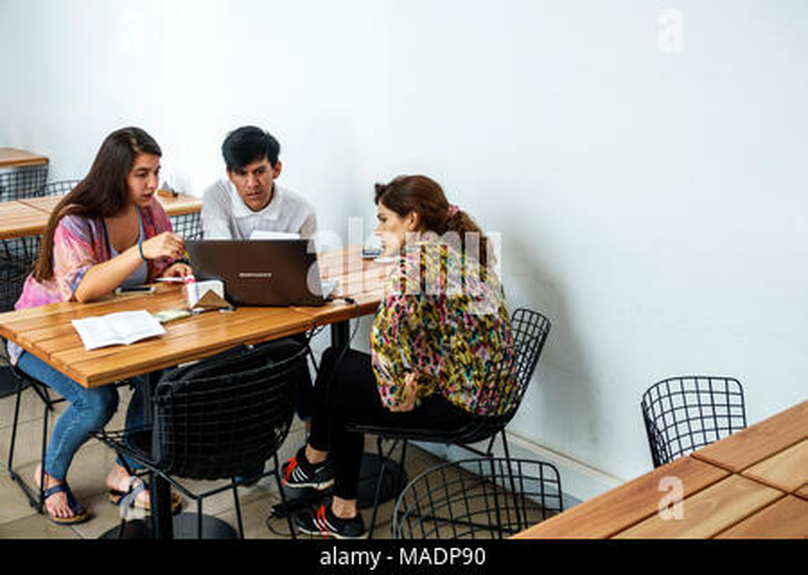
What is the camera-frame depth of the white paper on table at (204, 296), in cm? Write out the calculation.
Edge pixels: (185, 293), (224, 293)
Real size across the line of sight ≈ 13.0 cm
Apparent size = 224 - 185 = 39 px
Focal length ≈ 860 px
Distance = focal length · real size / apparent size = 860 · 13.0 / 39 = 286.7 cm
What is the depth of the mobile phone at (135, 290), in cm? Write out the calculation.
Edge pixels: (115, 293), (154, 288)
Real size across the line of sight ≈ 14.5 cm
Apparent size = √((154 - 115)² + (293 - 288)²) = 39 px
Distance = focal length · real size / apparent size = 860 · 14.5 / 39 = 319.7 cm
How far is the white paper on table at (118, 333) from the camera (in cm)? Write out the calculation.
Edge pixels: (78, 336), (161, 322)
Real size across the line of sight ≈ 25.9 cm
Apparent size = √((161 - 78)² + (336 - 322)²) = 84 px
Distance = focal length · real size / apparent size = 860 · 25.9 / 84 = 265.2 cm
